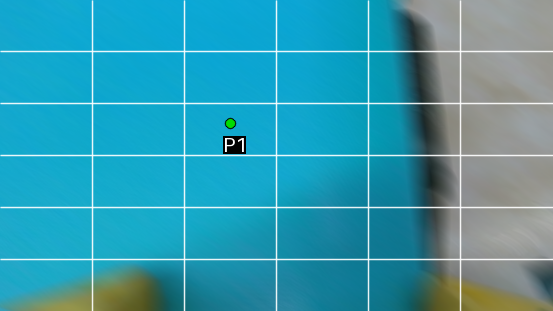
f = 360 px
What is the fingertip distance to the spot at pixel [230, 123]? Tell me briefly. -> About 5.4 centimeters.
